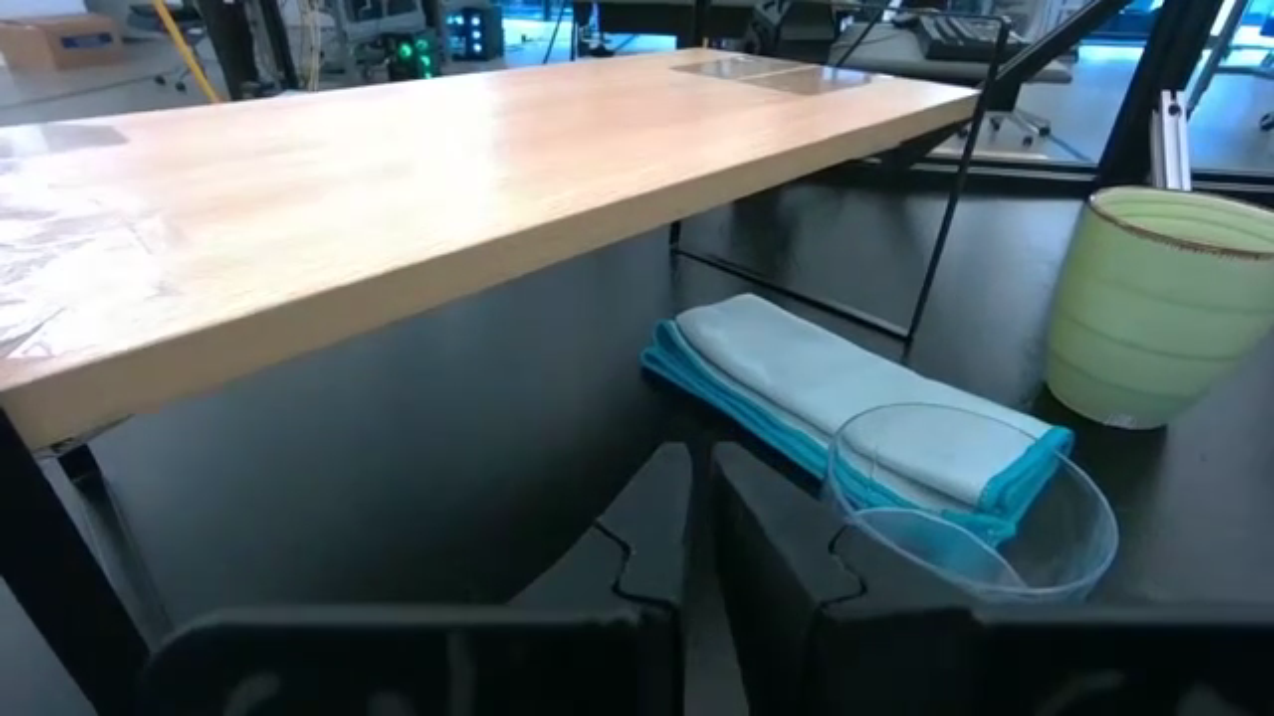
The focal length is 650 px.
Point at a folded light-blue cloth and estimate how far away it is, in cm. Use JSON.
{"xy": [837, 398], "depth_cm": 32.7}
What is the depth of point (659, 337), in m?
0.371
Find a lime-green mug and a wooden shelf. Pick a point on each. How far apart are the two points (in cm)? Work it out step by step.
Lime-green mug: at (1153, 299), depth ≈ 29.3 cm
Wooden shelf: at (399, 179), depth ≈ 18.7 cm
Gap in the image plane ≈ 30.7 cm
Depth gap = 29.3 − 18.7 = 10.6 cm
Distance = √(gap in the image plane² + depth gap²) = √(30.7² + 10.6²) = 32.5 cm
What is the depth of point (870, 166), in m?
0.709
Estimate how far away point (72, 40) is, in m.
4.263
